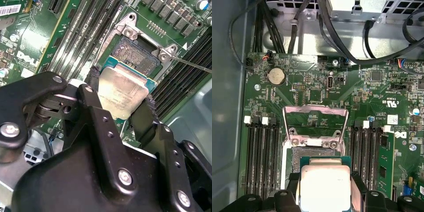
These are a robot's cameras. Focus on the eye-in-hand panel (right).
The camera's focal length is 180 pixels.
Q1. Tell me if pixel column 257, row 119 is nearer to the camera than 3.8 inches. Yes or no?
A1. no

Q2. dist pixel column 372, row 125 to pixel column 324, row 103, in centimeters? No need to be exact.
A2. roughly 6 centimeters

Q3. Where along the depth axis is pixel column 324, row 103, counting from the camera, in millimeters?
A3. roughly 216 millimeters

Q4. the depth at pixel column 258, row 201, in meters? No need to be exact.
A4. roughly 0.10 meters

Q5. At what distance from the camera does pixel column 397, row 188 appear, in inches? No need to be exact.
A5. roughly 8 inches

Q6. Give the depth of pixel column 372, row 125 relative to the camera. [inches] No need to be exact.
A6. roughly 8 inches

